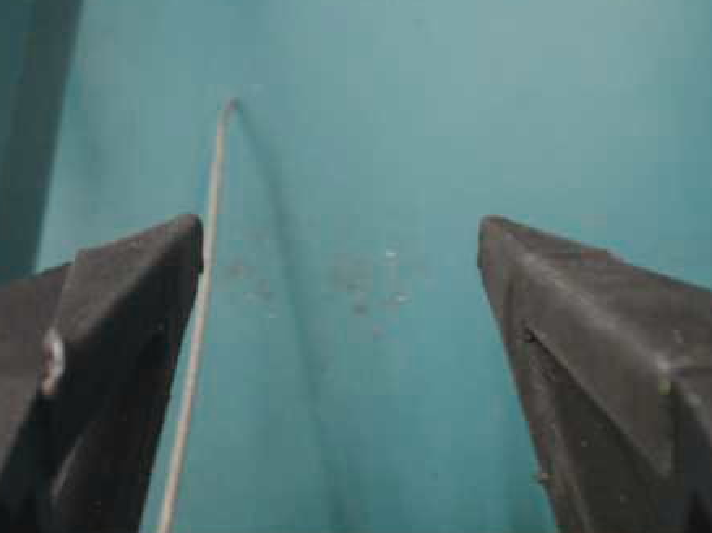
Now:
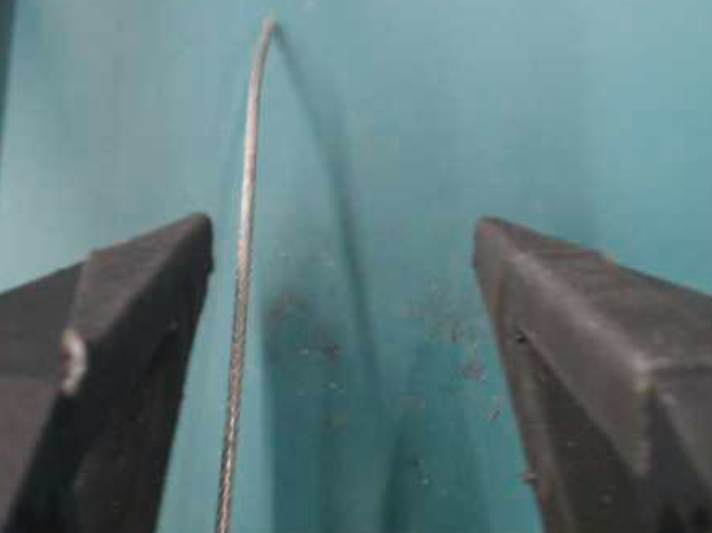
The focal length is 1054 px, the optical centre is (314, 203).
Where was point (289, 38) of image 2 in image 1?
[245, 109]
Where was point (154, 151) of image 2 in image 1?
[154, 178]
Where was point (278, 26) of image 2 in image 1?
[237, 101]
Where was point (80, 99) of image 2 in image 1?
[105, 145]
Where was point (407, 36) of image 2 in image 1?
[325, 112]
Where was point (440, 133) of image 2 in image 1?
[346, 171]
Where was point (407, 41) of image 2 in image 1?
[325, 115]
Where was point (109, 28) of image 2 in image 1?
[127, 102]
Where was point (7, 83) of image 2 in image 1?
[56, 134]
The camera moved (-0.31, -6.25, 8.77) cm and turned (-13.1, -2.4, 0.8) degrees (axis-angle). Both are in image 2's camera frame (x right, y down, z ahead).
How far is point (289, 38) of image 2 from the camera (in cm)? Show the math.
In image 1: (245, 109)
Lens distortion: small
With the camera's turn undone = (245, 109) rotated by (13.1, 2.4, -0.8) degrees = (284, -142)
Shift in y = -142 − 38 = -180 px
Pixels from centre = -142 − 203 = -345 px
Depth = (focal length × move down − pixels from centre × move ahead) ÷ shift = (1054 × (-6.25) − (-345) × 8.77) ÷ (-180) = (-6587.5 − (-3025.65)) ÷ (-180) = -3561.85 ÷ (-180) = 19.8 cm
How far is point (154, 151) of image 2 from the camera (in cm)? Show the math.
In image 1: (154, 178)
Lens distortion: small
With the camera's turn undone = (154, 178) rotated by (13.1, 2.4, -0.8) degrees = (193, -66)
Shift in y = -66 − 151 = -217 px
Pixels from centre = -66 − 203 = -269 px
Depth = (focal length × move down − pixels from centre × move ahead) ÷ shift = (1054 × (-6.25) − (-269) × 8.77) ÷ (-217) = (-6587.5 − (-2359.13)) ÷ (-217) = -4228.37 ÷ (-217) = 19.5 cm
